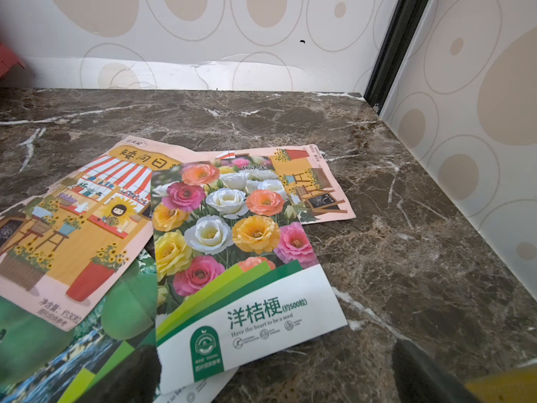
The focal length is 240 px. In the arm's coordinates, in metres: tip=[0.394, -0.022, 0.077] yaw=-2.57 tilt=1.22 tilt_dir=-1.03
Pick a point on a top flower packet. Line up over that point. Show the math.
Top flower packet: at (228, 245)
Going straight down, the gripper lands at: (265, 390)
Gap right in the picture ≈ -0.033 m
Gap up in the picture ≈ 0.085 m
Picture right, in the arm's axes = (cos(yaw), sin(yaw)) = (cos(-2.57), sin(-2.57)) = (-0.841, -0.541)
Picture up, in the arm's axes = (-sin(yaw), cos(yaw)) = (0.541, -0.841)
Move = gap right · picture right + gap up · picture up = -0.033 · (-0.841, -0.541) + 0.085 · (0.541, -0.841) = (0.074, -0.054) m
Target = tip + move = (0.394, -0.022) + (0.074, -0.054) = (0.468, -0.076) m
Length of the move = √(0.074² + (-0.054)²) = 0.092 m
Lined up before the move (within 0.02 m)? 0.092 ≥ 0.02, so no
